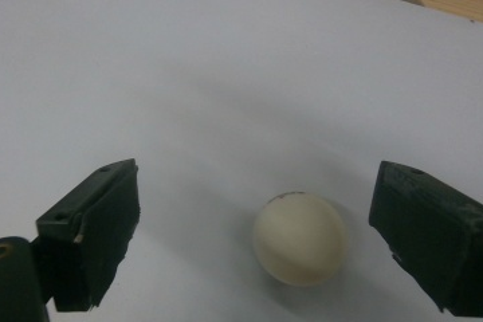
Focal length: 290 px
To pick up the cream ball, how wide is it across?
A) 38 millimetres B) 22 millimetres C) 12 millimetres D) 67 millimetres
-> A
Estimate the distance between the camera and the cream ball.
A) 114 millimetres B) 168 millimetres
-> A
